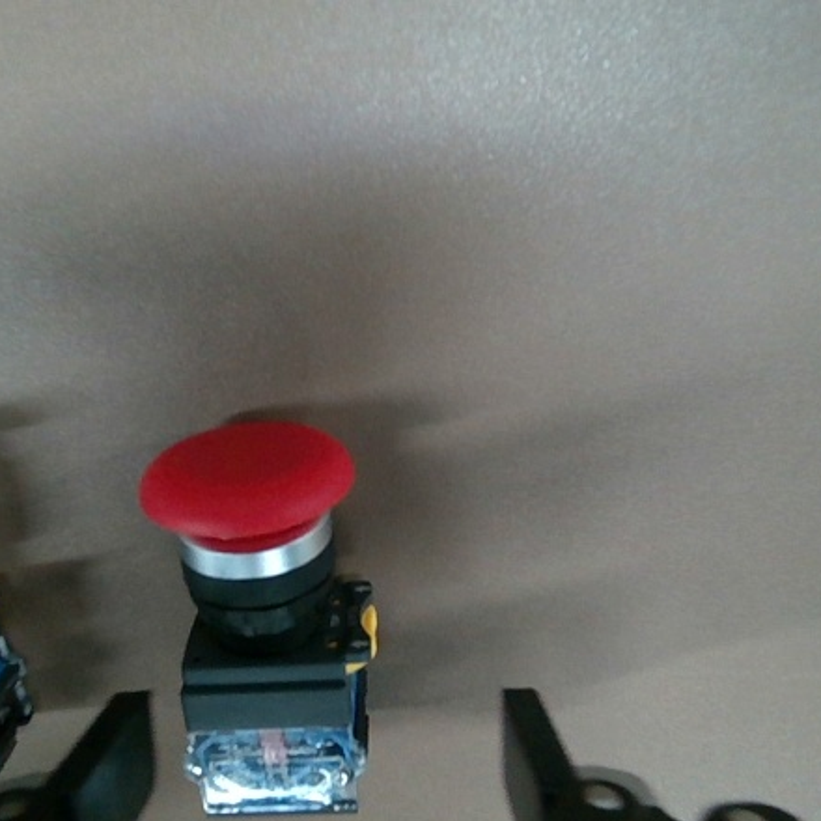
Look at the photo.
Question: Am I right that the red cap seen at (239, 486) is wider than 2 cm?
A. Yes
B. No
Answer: A.

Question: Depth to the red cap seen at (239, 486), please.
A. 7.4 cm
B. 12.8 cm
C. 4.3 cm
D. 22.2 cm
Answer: B.

